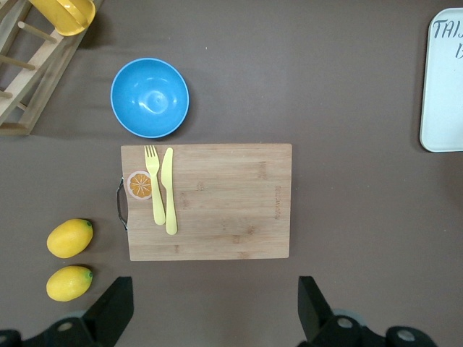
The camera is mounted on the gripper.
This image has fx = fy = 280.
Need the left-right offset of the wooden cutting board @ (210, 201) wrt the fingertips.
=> Left 37 millimeters.
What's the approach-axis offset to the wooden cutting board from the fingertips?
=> 392 millimeters.
